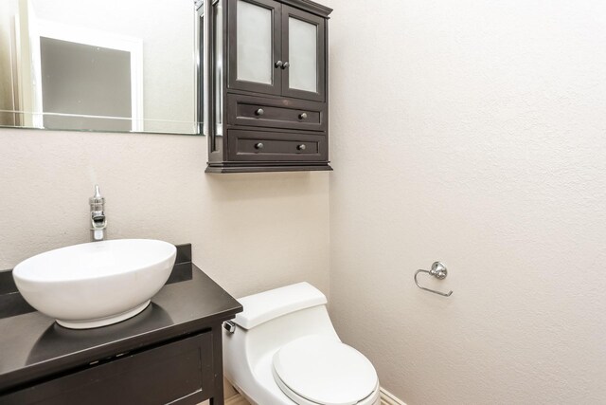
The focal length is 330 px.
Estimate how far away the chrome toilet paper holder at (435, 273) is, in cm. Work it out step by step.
Edges: (413, 276), (447, 276)
Actual span ≈ 13.5 cm
Apparent span = 447 − 413 = 34 px
Distance = focal length × actual span ÷ apparent span = 330 × 13.5 ÷ 34 = 131.0 cm
